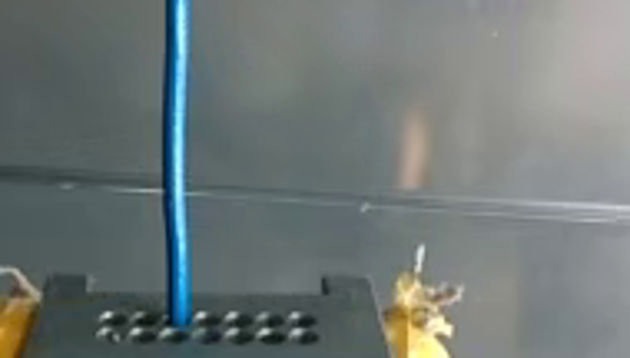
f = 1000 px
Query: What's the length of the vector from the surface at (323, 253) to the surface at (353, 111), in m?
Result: About 0.039 m.
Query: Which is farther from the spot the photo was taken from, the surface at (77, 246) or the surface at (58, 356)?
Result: The surface at (77, 246).
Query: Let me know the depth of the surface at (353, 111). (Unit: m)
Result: About 0.262 m.
